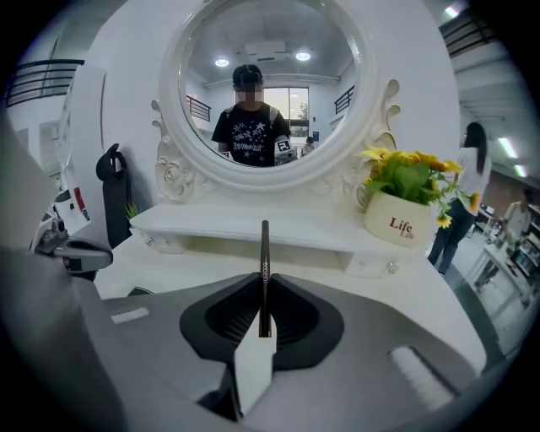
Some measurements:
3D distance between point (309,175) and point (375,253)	19.6 cm
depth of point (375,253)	18.1 cm
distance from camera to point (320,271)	24.0 cm
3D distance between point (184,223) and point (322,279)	31.0 cm
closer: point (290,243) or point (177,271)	point (290,243)
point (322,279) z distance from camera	22.1 cm
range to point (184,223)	25.0 cm
